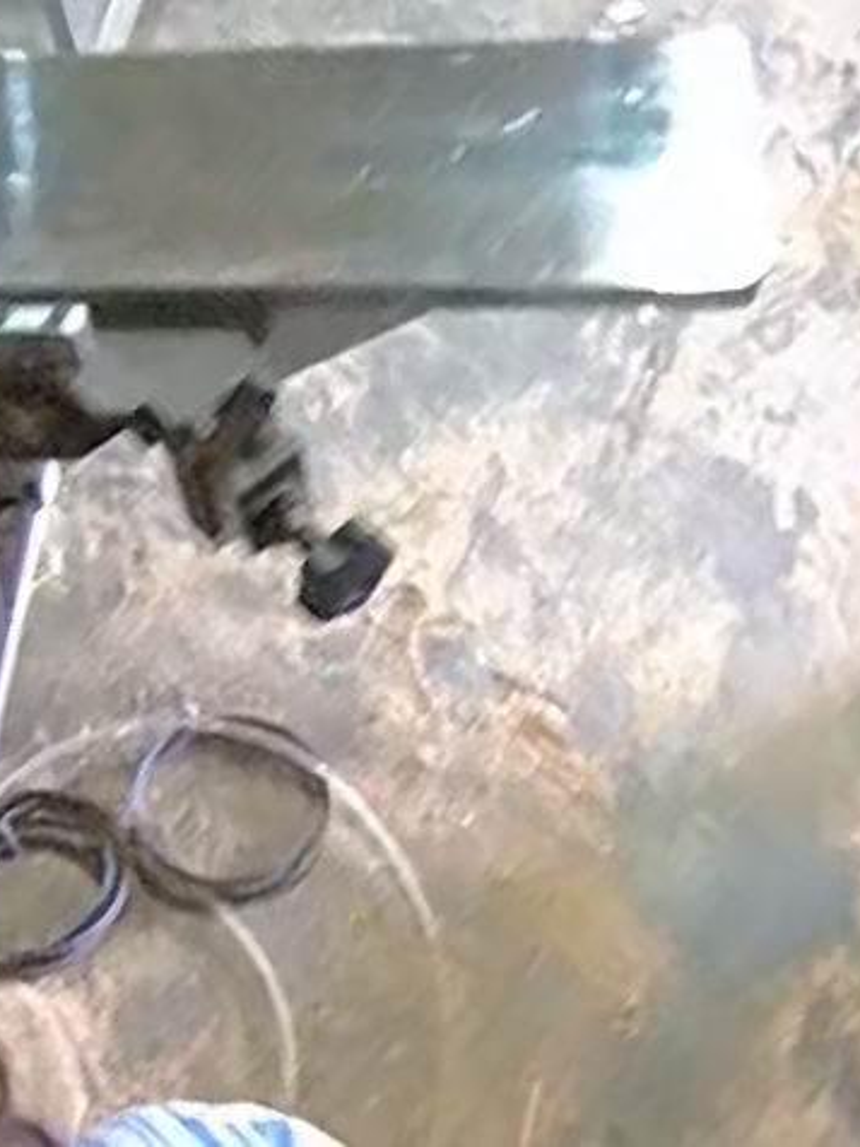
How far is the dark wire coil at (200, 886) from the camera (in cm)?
158.1
